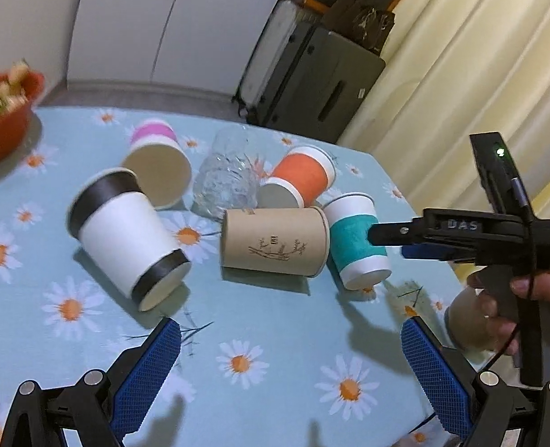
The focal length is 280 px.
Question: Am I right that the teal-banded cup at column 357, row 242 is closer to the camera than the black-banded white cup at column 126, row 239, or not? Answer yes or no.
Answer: no

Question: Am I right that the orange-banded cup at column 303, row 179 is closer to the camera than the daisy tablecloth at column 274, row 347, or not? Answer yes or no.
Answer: no

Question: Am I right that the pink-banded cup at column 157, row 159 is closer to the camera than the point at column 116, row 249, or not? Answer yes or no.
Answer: no

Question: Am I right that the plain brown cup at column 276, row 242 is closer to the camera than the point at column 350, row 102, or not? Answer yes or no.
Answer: yes

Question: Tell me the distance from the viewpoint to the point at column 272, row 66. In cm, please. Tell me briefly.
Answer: From the viewpoint of this photo, the point at column 272, row 66 is 122.9 cm away.

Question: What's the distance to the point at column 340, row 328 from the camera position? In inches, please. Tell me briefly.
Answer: The distance between the lens and the point at column 340, row 328 is 10.2 in.

